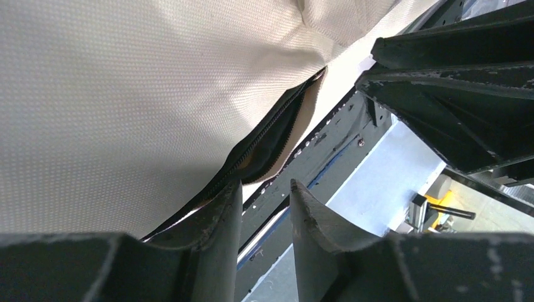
> Give me the fingertip distance to the cream fabric at pixel (x=143, y=81).
1) 8 cm 2) 26 cm 3) 46 cm 4) 15 cm
1
